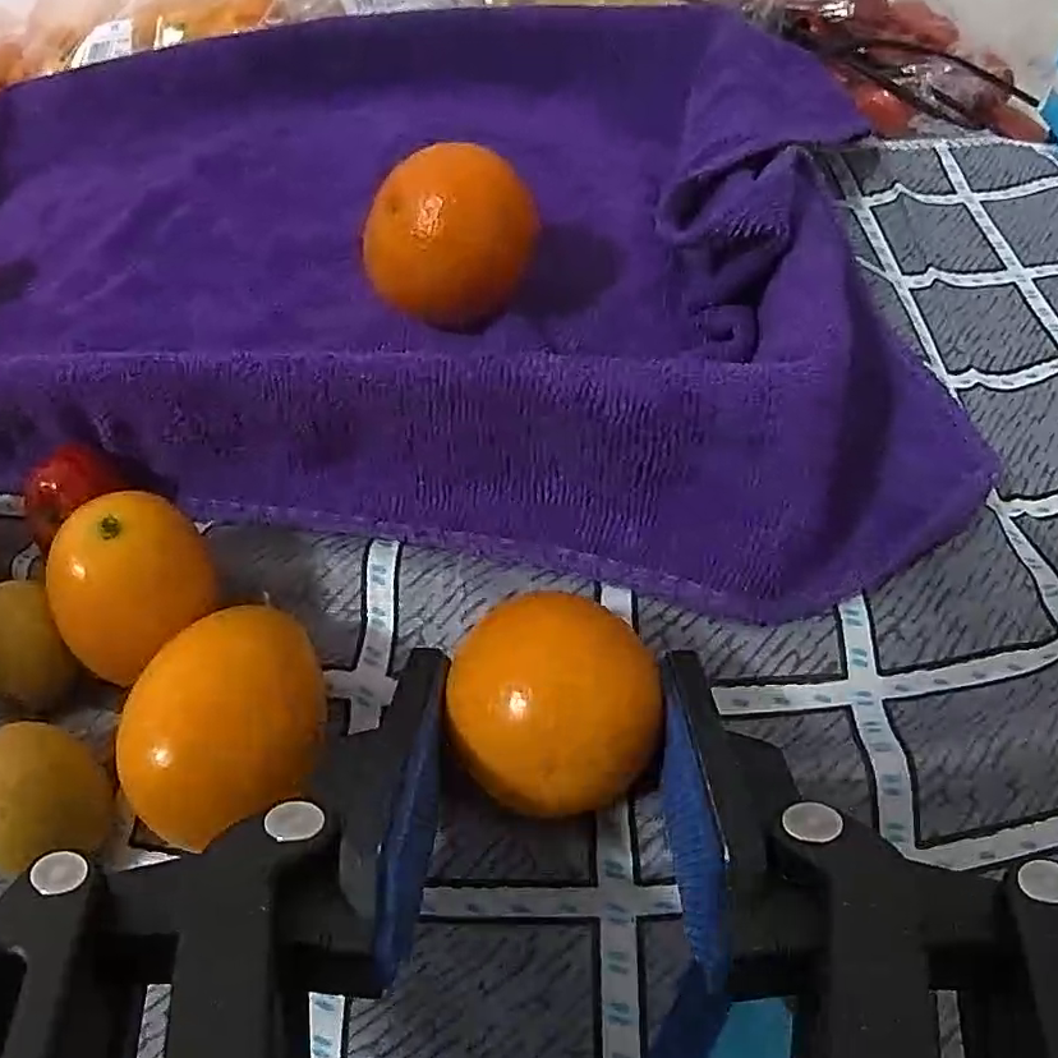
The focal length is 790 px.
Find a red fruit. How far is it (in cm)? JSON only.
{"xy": [69, 477], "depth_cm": 13.6}
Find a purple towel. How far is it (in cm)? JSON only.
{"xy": [335, 321], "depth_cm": 18.7}
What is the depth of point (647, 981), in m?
0.094
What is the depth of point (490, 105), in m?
0.263
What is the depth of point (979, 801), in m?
0.098
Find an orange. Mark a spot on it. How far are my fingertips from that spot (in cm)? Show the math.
Where the fingertips would meet: pixel (558, 691), depth ≈ 12.9 cm
Orange: pixel (552, 704), depth ≈ 9.8 cm
Forward = object depth − fingertip depth = 9.8 − 12.9 = -3.1 cm
Right of the fingertips ≈ -0.1 cm
Down from the fingertips ≈ -0.7 cm
Total distance = √(forward² + right² + down²) = √((-3.1)² + (-0.1)² + (-0.7)²) = 3.2 cm
